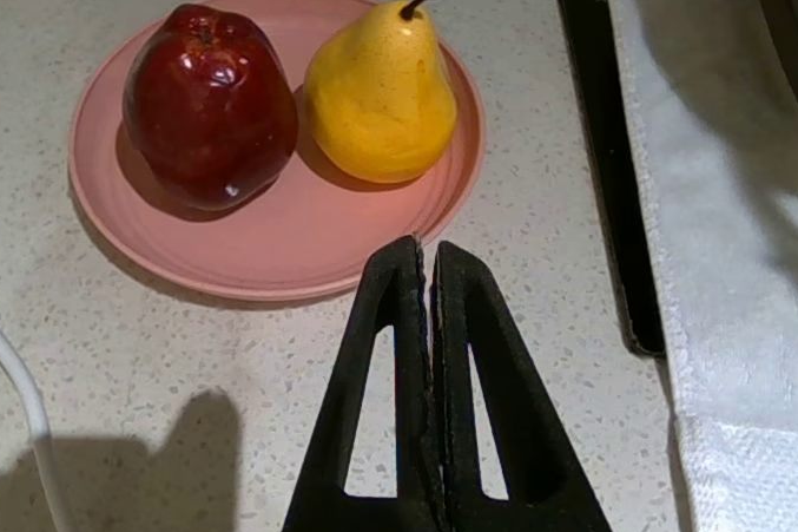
Taking the camera as the origin, where is the pear? Express it as x, y, z in millimeters along x right, y down, z forward.
Answer: (16, -84, 321)
Give three numbers, x, y, z, in millimeters: the position of the apple relative to the camera, with axes x right, y down, z forward.
Answer: (-54, -79, 303)
